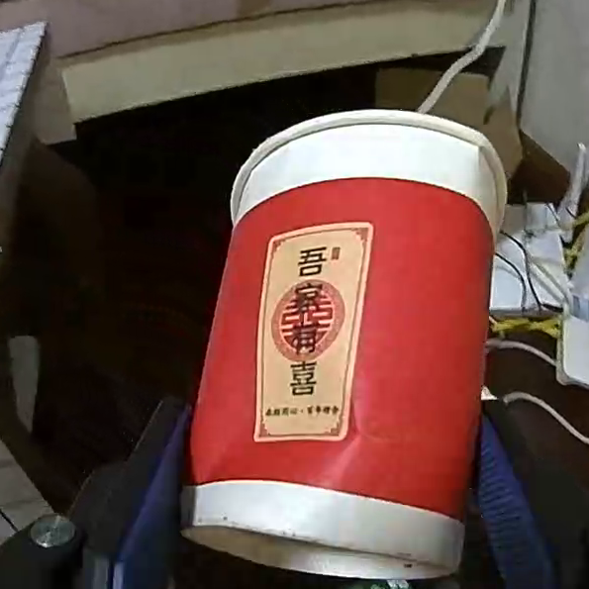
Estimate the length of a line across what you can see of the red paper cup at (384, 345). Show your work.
True span ≈ 4.9 cm
Opposite edges: (213, 324), (483, 358)
Span in the image = √((483 − 213)² + (358 − 324)²) = 272 px
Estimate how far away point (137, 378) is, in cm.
76.8
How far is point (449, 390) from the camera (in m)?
0.096
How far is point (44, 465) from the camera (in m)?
0.309
